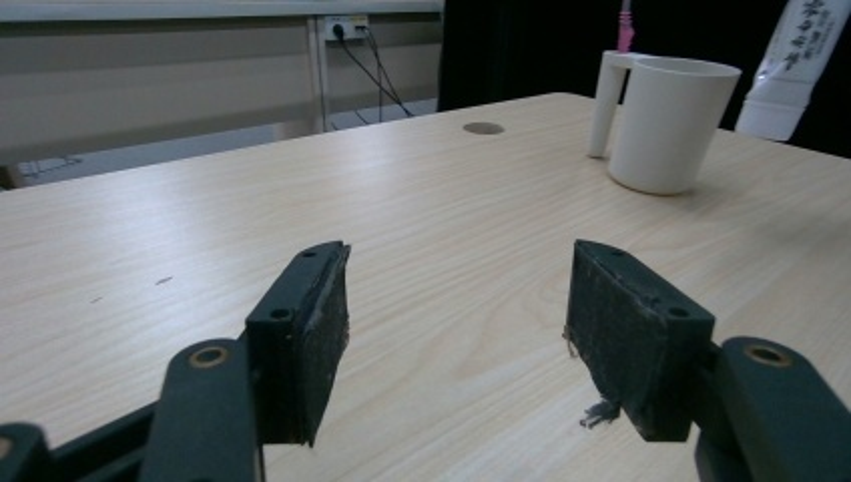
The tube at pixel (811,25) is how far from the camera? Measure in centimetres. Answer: 23.1cm, roughly.
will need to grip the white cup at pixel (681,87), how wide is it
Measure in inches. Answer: I'd put it at 4.0in.
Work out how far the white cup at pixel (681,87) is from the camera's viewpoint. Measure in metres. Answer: 0.313m, roughly.
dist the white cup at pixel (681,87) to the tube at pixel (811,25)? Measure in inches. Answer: Estimated: 3.3in.
